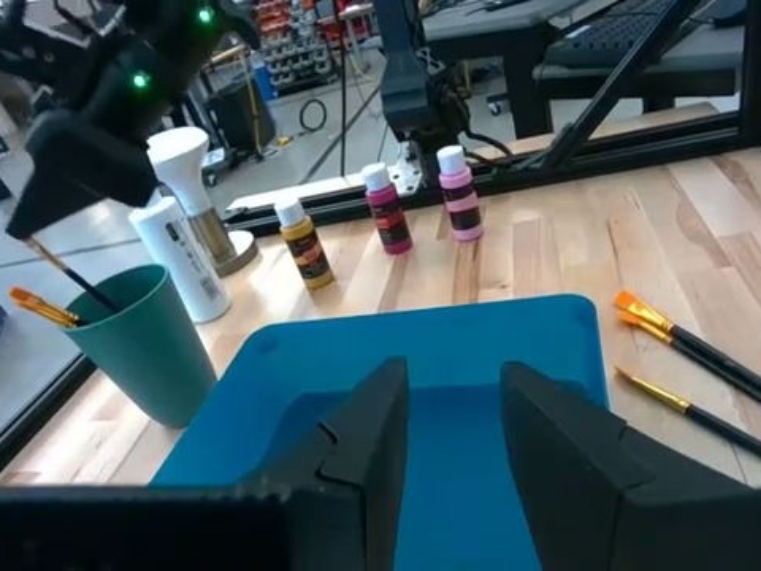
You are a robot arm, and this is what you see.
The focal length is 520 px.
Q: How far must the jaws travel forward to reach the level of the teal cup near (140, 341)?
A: The approach-axis offset between the TCP and the teal cup near (140, 341) is 23.9 centimetres.
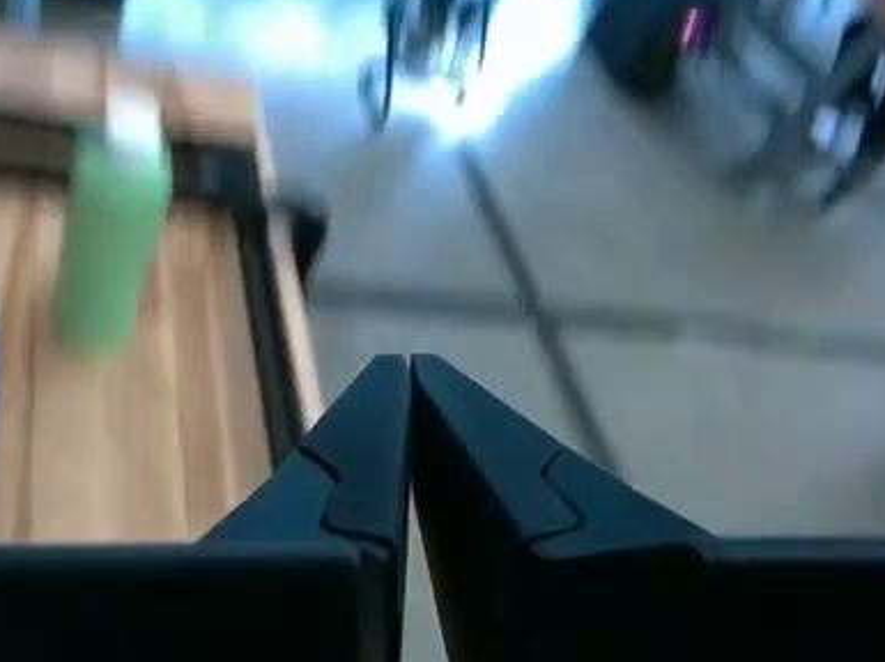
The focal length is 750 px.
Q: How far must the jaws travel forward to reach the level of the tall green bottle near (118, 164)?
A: The approach-axis offset between the TCP and the tall green bottle near (118, 164) is 26.9 centimetres.
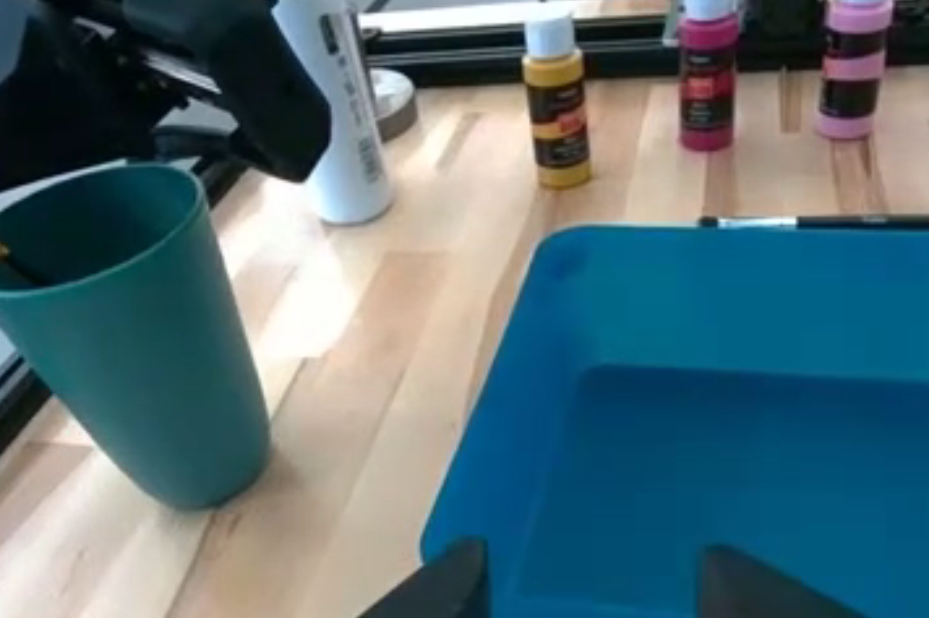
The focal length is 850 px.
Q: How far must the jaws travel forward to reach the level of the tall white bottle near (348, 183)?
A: The approach-axis offset between the TCP and the tall white bottle near (348, 183) is 41.6 centimetres.
